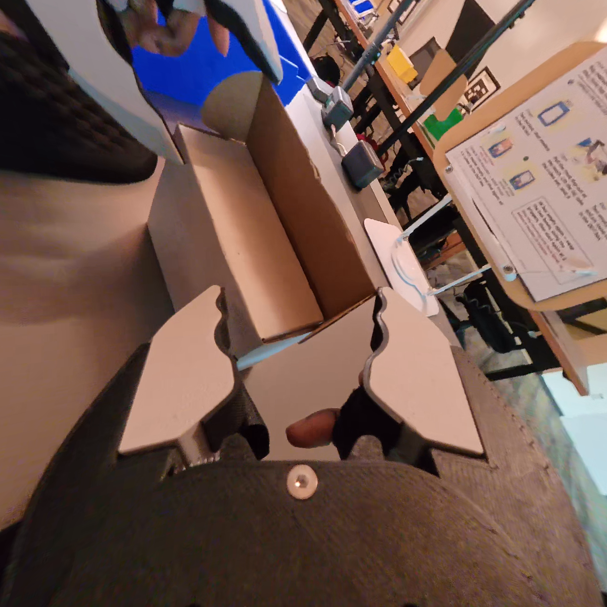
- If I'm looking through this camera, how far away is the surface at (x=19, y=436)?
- The depth is 14.0 centimetres.
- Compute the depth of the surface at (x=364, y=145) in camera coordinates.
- 54.1 centimetres, roughly.
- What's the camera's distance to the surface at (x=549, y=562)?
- Approximately 4.4 centimetres.
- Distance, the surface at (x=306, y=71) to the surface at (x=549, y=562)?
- Estimated: 50.6 centimetres.
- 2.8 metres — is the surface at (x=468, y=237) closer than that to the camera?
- yes
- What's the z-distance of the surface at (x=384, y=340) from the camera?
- Maybe 9.1 centimetres.
